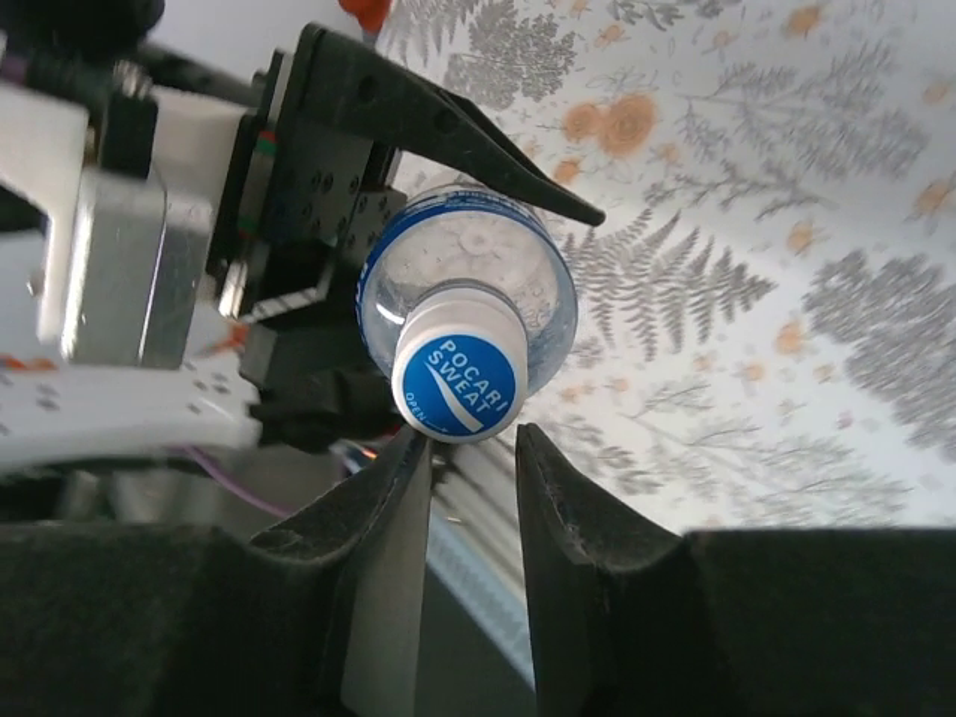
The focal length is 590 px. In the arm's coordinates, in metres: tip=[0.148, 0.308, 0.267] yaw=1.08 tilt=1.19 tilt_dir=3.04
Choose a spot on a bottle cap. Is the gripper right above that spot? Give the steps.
Bottle cap: at (459, 374)
Going straight down, the gripper lands at: (783, 446)
Error right in the image: about 0.016 m (measured parallel to the ground, though from here the point appears left of the landing spot)
Error up in the image: about 0.011 m
Image right, in the arm's axes = (cos(yaw), sin(yaw)) = (cos(1.08), sin(1.08)) = (0.471, 0.882)
Image up, in the arm's axes = (-sin(yaw), cos(yaw)) = (-0.882, 0.471)
Move = error right * image right + error up * image up = 0.016 * (0.471, 0.882) + 0.011 * (-0.882, 0.471) = (-0.002, 0.019) m
Goal = tip + move = (0.148, 0.308) + (-0.002, 0.019) = (0.146, 0.327) m
Distance to move = sqrt((-0.002)^2 + 0.019^2) = 0.019 m
Lined up (within 0.02 m)? 0.019 < 0.02, so yes
